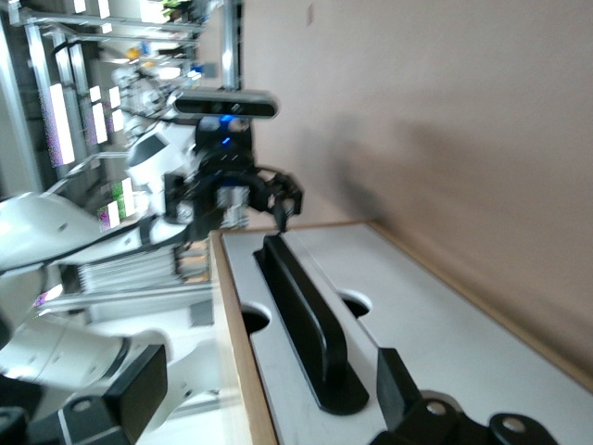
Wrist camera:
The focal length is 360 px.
1. In this image, is the surface at x=496, y=96 over 10 centimeters away from the camera? Answer yes or no.
Yes.
2. In this image, is the surface at x=367, y=232 over 93 centimeters away from the camera? Answer yes or no.
No.
3. In this image, is the surface at x=475, y=94 over 20 centimeters away from the camera? Answer yes or no.
Yes.
4. In this image, is the surface at x=574, y=352 over 36 centimeters away from the camera? Answer yes or no.
No.
5. In this image, is the surface at x=493, y=400 over 10 centimeters away from the camera? Answer yes or no.
Yes.
6. In this image, is the surface at x=548, y=127 over 10 centimeters away from the camera? Answer yes or no.
Yes.
